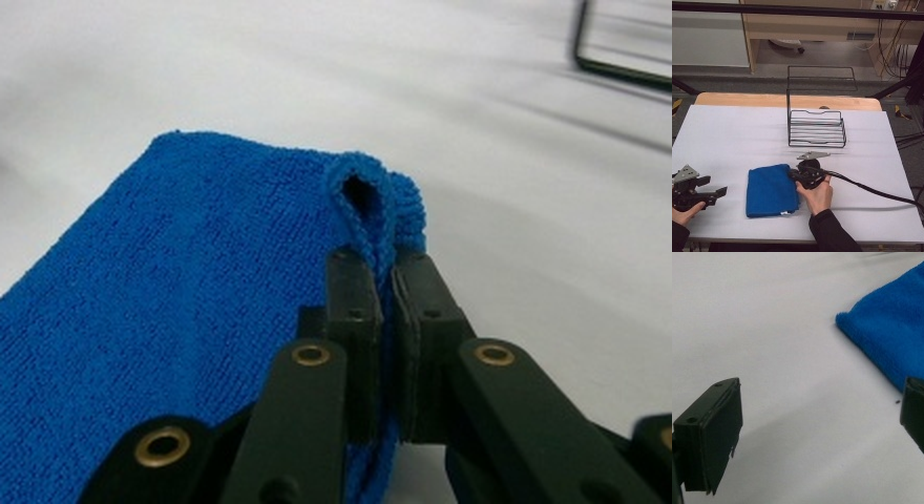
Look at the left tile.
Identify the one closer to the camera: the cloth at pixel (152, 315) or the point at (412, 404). The point at (412, 404).
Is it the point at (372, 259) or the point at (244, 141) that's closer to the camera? The point at (372, 259).
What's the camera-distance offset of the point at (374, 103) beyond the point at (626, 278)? 5.9 cm.
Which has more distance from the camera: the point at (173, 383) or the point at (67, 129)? The point at (67, 129).
